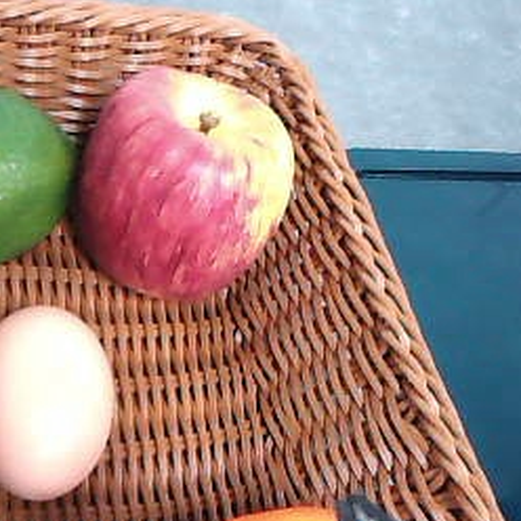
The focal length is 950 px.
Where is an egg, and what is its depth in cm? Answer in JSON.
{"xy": [40, 402], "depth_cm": 27.0}
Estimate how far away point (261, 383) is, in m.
0.336
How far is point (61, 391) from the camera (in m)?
0.273
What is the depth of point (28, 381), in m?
0.273
